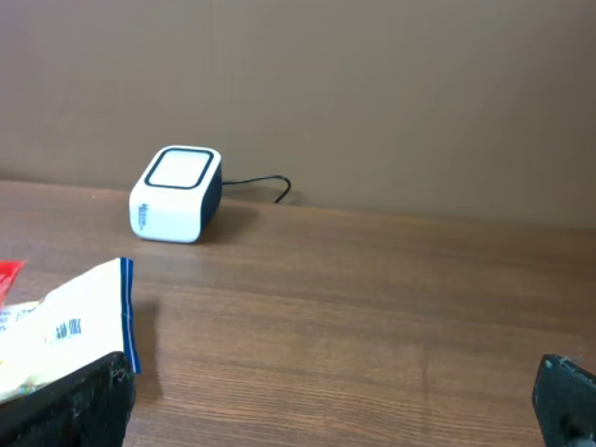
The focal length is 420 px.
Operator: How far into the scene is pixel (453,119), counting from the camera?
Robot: 0.554 m
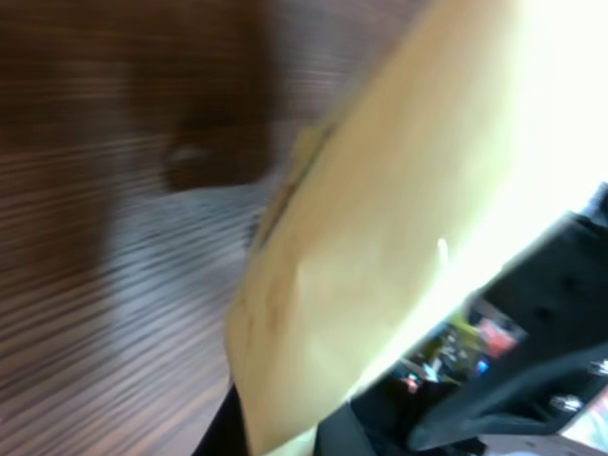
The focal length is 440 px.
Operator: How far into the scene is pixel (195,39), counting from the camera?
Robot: 0.154 m
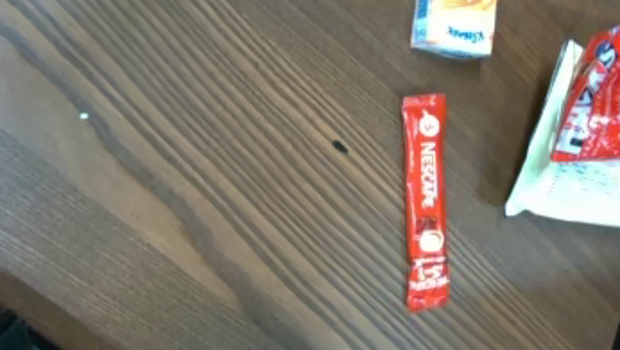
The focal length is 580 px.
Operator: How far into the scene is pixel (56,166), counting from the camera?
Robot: 0.358 m
